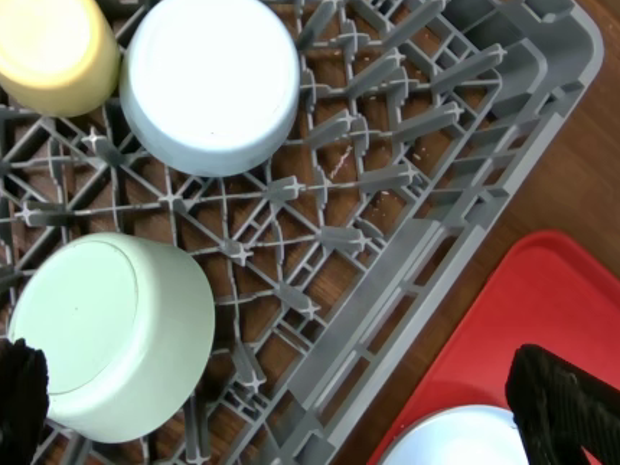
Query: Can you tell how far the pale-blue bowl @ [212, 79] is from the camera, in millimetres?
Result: About 268 millimetres
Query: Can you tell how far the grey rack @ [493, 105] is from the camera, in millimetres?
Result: About 387 millimetres
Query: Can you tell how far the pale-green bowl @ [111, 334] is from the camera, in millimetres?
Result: About 232 millimetres
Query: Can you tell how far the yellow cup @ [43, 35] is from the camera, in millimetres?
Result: About 220 millimetres
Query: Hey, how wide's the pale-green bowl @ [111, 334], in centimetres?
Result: About 11.0 centimetres
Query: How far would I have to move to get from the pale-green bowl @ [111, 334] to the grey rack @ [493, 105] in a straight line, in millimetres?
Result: About 339 millimetres
